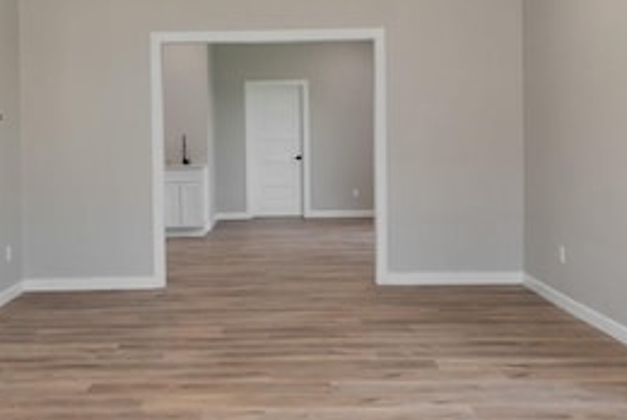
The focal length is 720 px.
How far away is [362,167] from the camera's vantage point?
35.6 feet

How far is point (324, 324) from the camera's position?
192 inches

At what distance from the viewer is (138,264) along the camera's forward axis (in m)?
5.87

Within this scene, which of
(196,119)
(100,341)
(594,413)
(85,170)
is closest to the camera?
(594,413)

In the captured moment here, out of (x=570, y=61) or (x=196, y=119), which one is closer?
(x=570, y=61)

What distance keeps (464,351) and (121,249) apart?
2924 millimetres

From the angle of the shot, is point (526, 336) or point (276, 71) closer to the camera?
point (526, 336)

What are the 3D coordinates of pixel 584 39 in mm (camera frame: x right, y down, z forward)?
(1767, -1133, 4765)

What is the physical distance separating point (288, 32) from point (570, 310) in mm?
2936

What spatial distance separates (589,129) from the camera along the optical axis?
478cm

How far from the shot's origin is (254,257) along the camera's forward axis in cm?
749

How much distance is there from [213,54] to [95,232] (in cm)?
531

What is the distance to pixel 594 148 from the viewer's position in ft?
15.5

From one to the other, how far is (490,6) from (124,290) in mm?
3763

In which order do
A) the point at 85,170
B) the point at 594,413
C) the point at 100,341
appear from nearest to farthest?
the point at 594,413 < the point at 100,341 < the point at 85,170

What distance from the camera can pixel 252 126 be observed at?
1071cm

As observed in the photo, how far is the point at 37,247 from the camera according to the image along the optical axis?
5.75 meters

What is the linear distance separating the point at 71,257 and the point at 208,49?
4.93m

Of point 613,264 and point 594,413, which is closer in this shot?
point 594,413

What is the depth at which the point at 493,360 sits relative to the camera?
4.09 metres

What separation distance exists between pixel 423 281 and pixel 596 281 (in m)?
1.56

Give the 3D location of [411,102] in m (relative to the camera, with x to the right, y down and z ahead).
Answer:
(0.78, -0.90, 5.88)

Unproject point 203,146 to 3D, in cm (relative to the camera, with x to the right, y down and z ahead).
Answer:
(-150, -88, 957)
